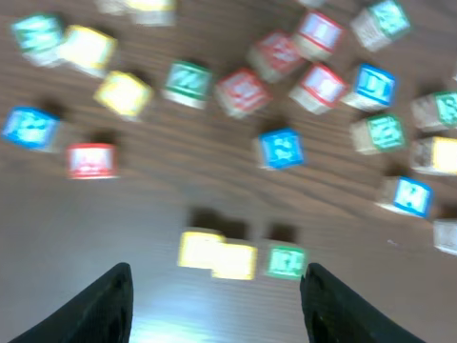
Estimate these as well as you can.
Prompt: remaining end effector advance to the green-lettered cube near column 188, row 82? Measure in cm. Use a full sentence.
Response: The remaining forward travel before the fingers are even with the green-lettered cube near column 188, row 82 is 20.8 cm.

Prompt: Compute the displacement from the fingertips to the yellow cube near column 122, row 93 in the end-effector frame. Measure in cm. Use a full sentence.
Response: Along the gripper's own axes, the yellow cube near column 122, row 93 is offset from the fingertips by 7.9 cm to the left, 1.5 cm up and 19.7 cm forward.

Prompt: As viewed from the wrist camera, by how much is the green-lettered cube near column 188, row 82 above or below the gripper's line? Measure in cm. Use a full sentence.
Response: Aligning the fingers with the green-lettered cube near column 188, row 82, as seen in the wrist camera, takes a vertical move of 2.3 cm up.

Prompt: Report fingertip-to-yellow block near column 450, row 151 range. Measure in cm. Use a full sentence.
Response: The yellow block near column 450, row 151 lies roughly 30.5 cm from the fingertips.

Prompt: How far do I shift left or right to line up with the green-lettered cube near column 188, row 82? Measure in cm. Use a full sentence.
Response: The TCP must translate sideways to align with the green-lettered cube near column 188, row 82, by 2.3 cm to the left.

